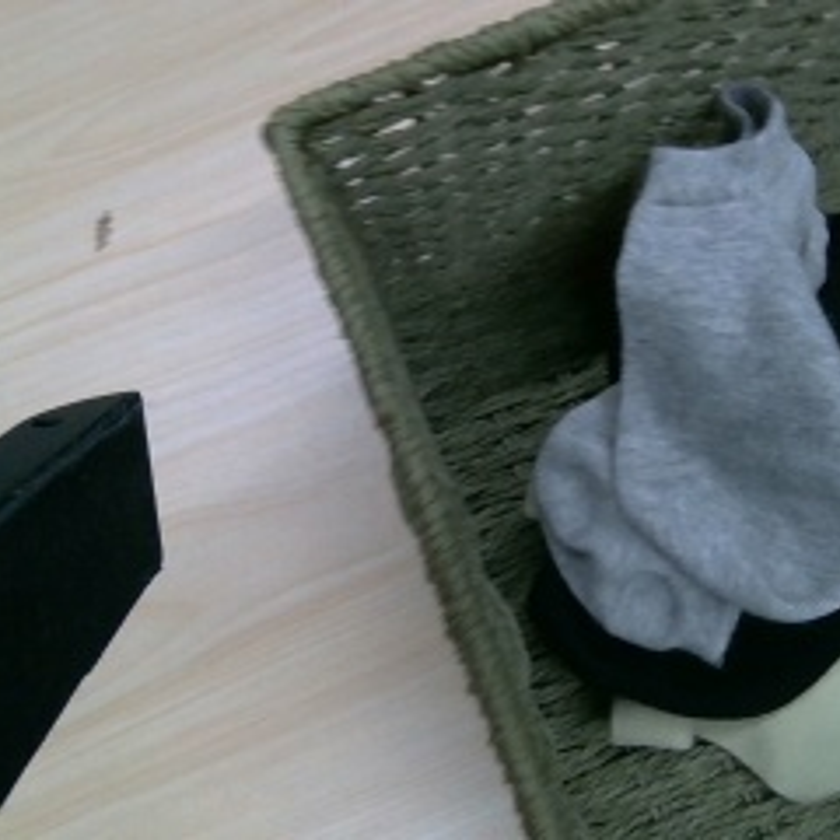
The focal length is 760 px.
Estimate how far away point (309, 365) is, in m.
0.271
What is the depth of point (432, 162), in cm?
19.0
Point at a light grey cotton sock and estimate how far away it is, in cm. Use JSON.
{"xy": [719, 477], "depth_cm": 19.5}
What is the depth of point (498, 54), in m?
0.161
